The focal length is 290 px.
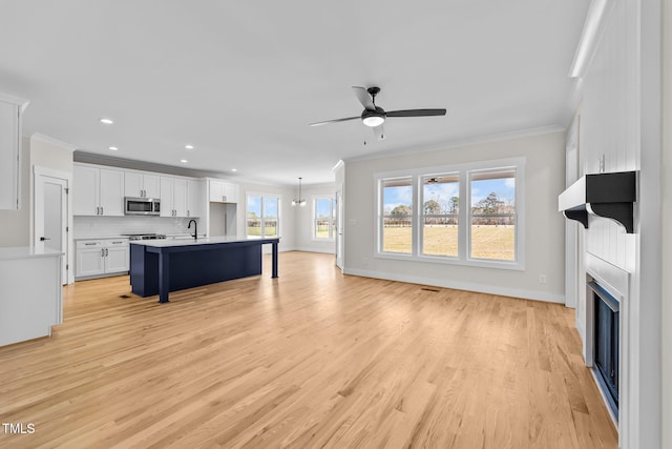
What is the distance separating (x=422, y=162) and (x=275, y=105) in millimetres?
3176

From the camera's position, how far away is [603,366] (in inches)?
84.6

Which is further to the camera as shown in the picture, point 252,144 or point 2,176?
point 252,144

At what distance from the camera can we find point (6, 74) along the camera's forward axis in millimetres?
2838

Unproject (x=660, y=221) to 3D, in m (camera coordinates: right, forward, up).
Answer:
(1.35, 1.21, 0.01)

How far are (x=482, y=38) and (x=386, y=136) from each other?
2.65 meters

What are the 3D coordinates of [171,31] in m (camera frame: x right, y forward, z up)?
(-1.24, 2.20, 1.46)

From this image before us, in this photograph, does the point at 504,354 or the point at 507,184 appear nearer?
the point at 504,354

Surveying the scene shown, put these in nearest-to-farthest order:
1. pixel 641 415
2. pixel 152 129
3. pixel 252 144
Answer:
pixel 641 415 → pixel 152 129 → pixel 252 144

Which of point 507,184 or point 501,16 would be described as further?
point 507,184

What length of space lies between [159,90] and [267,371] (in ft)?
10.3

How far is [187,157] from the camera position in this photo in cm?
661

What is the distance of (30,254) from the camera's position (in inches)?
114

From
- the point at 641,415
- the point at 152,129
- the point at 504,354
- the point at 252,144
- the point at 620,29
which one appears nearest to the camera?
the point at 641,415

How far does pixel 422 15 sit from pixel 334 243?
8.99 meters

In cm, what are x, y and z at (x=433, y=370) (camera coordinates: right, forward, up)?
(80, 241, -121)

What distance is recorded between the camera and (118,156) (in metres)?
6.44

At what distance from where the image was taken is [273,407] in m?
1.91

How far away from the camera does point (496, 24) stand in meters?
2.15

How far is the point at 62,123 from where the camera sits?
14.1 ft

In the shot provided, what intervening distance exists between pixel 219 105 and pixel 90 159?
15.9 ft

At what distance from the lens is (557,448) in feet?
5.18

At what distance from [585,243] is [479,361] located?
137cm
